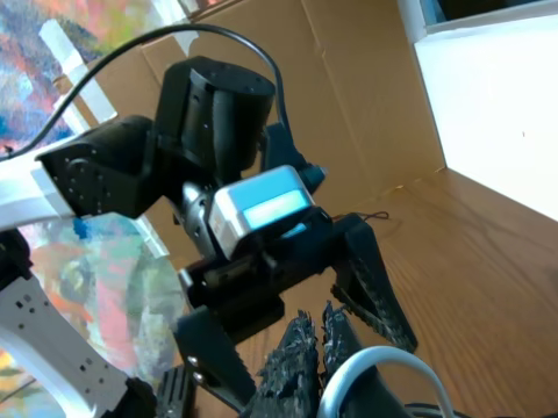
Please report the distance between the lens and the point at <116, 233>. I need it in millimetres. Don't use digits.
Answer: One thousand thirty-nine millimetres
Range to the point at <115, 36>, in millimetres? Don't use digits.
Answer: Eight hundred sixty-nine millimetres
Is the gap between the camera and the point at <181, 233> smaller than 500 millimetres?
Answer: No
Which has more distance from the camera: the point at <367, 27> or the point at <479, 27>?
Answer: The point at <367, 27>
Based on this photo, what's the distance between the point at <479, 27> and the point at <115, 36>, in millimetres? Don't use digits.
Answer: Seven hundred sixty-six millimetres
